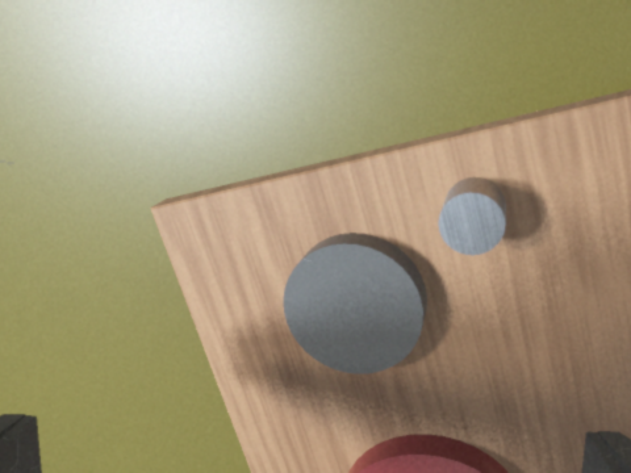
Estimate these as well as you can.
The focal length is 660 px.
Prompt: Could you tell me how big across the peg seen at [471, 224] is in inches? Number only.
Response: 0.5

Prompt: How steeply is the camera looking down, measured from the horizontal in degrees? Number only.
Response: 64

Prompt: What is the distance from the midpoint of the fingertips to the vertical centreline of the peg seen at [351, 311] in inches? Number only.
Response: 0.6

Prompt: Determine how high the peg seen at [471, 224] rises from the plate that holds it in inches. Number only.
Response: 0.5

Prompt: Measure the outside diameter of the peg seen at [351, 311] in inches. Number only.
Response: 1.3

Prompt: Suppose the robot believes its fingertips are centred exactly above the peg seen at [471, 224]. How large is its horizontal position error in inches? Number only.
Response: 1.9

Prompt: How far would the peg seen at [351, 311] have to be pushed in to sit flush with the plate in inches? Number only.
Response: 0.3

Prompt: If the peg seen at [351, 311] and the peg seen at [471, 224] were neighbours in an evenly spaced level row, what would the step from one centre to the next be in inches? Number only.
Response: 1.4

